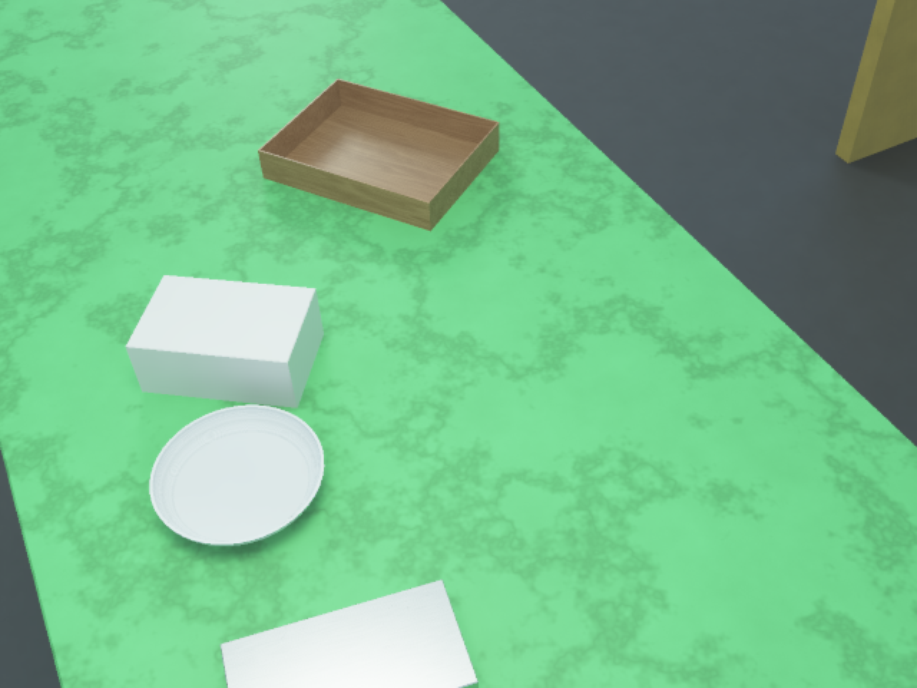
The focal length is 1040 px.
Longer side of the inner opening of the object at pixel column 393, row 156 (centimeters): 21.3 centimetres
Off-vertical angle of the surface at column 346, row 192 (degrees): 0°
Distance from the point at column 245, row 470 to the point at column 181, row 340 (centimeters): 13.1 centimetres
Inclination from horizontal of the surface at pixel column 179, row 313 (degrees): 0°
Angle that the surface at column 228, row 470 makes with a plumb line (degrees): 90°
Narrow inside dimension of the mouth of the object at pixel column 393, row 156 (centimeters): 16.0 centimetres
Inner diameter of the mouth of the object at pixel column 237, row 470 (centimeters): 13.8 centimetres
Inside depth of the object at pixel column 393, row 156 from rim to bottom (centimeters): 3.6 centimetres
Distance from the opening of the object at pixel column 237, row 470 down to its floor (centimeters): 1.9 centimetres
